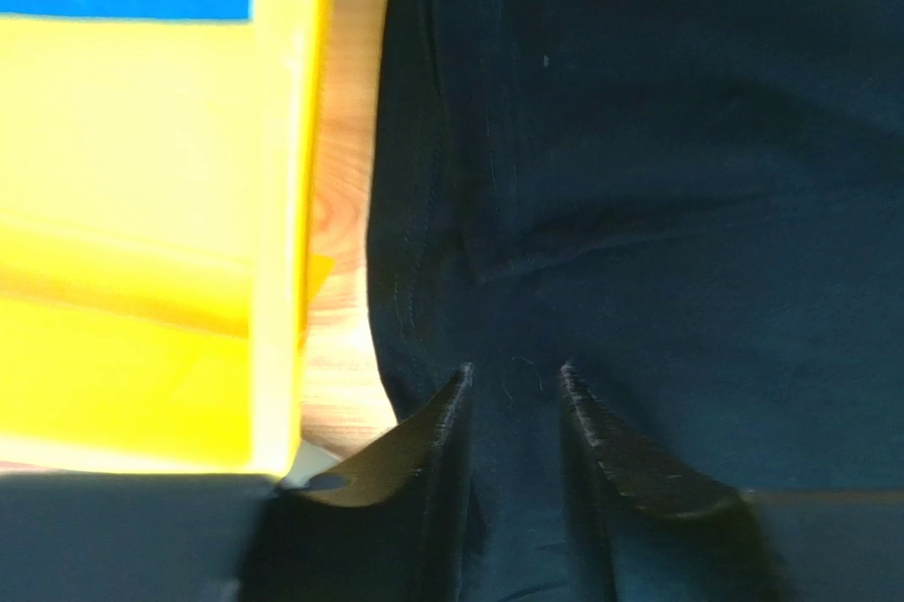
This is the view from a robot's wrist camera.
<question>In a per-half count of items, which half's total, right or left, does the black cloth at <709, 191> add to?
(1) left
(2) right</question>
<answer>2</answer>
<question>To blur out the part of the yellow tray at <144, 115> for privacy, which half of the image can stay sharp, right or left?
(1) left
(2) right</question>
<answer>2</answer>
